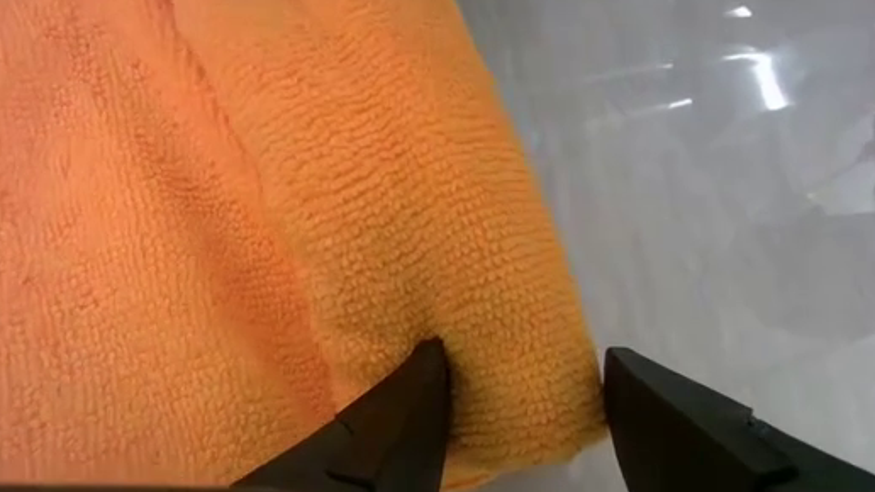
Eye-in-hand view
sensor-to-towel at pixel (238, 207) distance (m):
0.12
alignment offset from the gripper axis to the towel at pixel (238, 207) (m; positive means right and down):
-0.06, -0.03
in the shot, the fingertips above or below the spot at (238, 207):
below
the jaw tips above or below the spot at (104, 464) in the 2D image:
above
